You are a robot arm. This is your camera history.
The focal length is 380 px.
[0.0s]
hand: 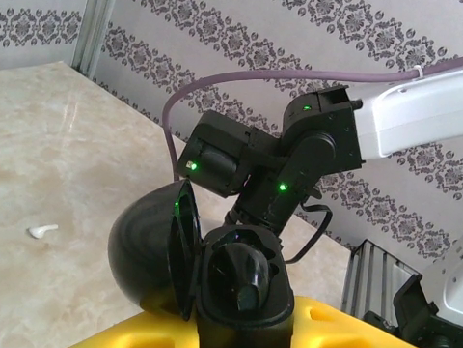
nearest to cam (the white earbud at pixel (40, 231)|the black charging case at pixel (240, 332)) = The black charging case
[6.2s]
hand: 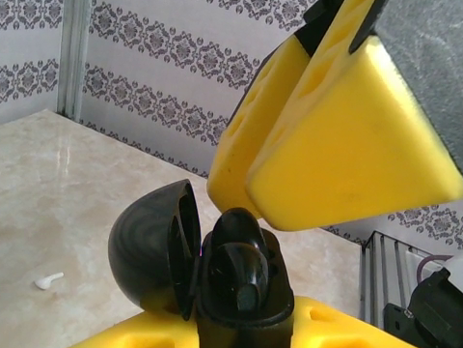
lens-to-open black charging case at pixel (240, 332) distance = 0.068 meters
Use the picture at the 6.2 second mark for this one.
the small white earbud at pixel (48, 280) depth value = 0.442 meters
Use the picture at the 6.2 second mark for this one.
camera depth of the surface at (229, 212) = 0.090 meters
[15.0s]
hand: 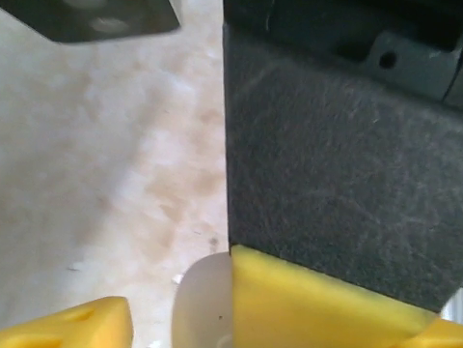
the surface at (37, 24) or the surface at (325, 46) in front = The surface at (325, 46)
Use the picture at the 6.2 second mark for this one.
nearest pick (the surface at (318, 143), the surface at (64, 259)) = The surface at (318, 143)
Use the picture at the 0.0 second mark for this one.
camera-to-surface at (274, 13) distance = 0.694 meters
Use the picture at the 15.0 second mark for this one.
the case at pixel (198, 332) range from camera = 0.088 meters
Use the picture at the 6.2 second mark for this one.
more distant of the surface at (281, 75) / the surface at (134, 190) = The surface at (134, 190)
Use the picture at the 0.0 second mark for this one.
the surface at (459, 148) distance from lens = 0.654 meters
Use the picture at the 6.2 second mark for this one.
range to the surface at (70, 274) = 0.468 meters
